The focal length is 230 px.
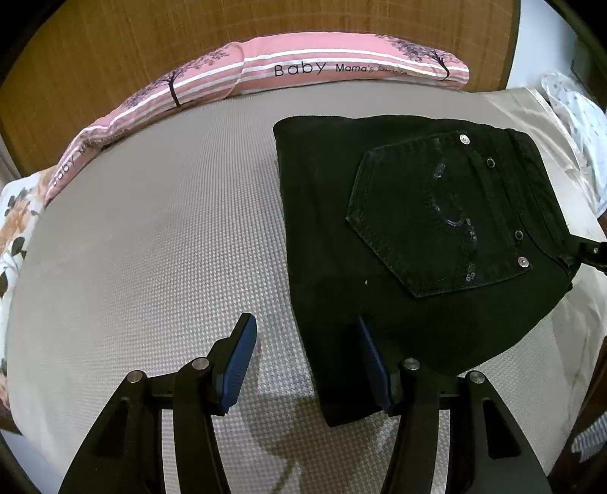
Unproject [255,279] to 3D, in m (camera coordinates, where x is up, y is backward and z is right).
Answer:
(-0.016, -0.164, -0.035)

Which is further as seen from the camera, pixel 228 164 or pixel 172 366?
pixel 228 164

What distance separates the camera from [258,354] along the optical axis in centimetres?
13.8

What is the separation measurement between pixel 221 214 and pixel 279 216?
54 millimetres

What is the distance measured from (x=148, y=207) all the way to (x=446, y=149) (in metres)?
0.300

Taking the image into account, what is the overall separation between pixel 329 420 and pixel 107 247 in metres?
0.270

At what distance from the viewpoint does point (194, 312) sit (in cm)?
15.3

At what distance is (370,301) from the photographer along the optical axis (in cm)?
12.8

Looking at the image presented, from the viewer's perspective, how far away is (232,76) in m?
0.312

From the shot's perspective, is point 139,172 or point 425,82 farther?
point 425,82

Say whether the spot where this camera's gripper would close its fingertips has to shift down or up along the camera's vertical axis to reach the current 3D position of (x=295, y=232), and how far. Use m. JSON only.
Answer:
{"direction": "up", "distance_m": 0.050}

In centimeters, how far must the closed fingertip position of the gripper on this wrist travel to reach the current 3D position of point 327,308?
1.5

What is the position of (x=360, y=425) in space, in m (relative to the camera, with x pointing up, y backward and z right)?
(-0.100, -0.111, 0.034)

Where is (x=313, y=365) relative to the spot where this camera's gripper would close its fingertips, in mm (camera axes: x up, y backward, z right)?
(-26, 8, 5)

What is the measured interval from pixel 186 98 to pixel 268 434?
1.640 feet

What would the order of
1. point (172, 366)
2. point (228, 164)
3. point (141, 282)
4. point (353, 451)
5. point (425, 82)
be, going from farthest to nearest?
point (425, 82) > point (228, 164) > point (141, 282) > point (172, 366) > point (353, 451)

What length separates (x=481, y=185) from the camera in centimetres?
14.4

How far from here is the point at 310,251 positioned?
143mm

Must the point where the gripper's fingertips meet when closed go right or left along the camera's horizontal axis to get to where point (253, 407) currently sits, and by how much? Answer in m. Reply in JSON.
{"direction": "left", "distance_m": 0.031}

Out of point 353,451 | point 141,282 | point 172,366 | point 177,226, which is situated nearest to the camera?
point 353,451

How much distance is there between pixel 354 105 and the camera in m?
0.302

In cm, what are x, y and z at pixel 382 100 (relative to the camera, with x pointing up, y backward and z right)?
(26.3, -31.4, 13.2)

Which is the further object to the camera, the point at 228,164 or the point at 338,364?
the point at 228,164

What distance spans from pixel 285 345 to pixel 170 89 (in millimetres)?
462

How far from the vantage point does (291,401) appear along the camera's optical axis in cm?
12.2

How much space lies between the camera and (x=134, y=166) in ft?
0.887

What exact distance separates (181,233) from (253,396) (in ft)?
0.488
